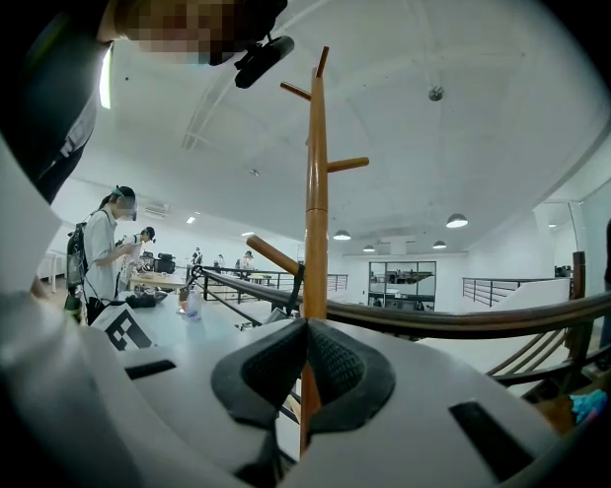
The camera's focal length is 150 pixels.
**Question:** Which is at a greater distance from the camera, the spot at pixel (365, 172) or the spot at pixel (256, 291)?
**Answer:** the spot at pixel (365, 172)

**Question:** Which of these two is further from the camera: the spot at pixel (409, 134), the spot at pixel (320, 198)?
**Answer:** the spot at pixel (409, 134)

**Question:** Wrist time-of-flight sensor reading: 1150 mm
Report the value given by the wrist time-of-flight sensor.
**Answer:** 1150 mm

**Question:** Which is closer: the spot at pixel (401, 143), the pole located at (316, 189)?
**Answer:** the pole located at (316, 189)

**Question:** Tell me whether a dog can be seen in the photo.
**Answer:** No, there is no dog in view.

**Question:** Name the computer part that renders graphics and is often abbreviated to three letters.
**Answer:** The GPU

**Question:** Find the real distance, not the image one, between the pole located at (316, 189) and the spot at pixel (259, 142).
**Answer:** about 3.24 m

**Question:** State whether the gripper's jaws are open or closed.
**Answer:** Closed or nearly closed

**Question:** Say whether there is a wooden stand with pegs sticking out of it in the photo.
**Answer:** Yes, a wooden stand with pegs is in view.

